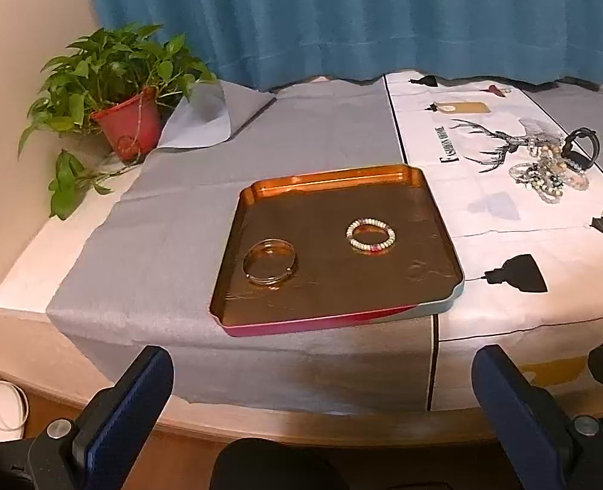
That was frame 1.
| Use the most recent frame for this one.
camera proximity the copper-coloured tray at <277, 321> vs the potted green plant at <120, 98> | the copper-coloured tray |
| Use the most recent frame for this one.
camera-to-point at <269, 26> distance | 72.9 cm |
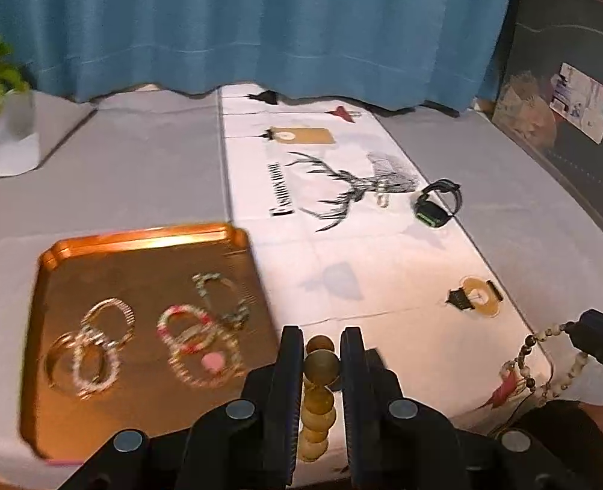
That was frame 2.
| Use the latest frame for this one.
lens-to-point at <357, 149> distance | 62.7 cm |
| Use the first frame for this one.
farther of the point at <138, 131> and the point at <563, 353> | the point at <138, 131> |
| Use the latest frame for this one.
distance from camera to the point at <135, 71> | 66.3 cm |
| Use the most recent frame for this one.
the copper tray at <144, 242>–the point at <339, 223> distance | 24.4 cm |
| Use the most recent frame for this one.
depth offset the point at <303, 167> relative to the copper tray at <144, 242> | 15.6 cm |
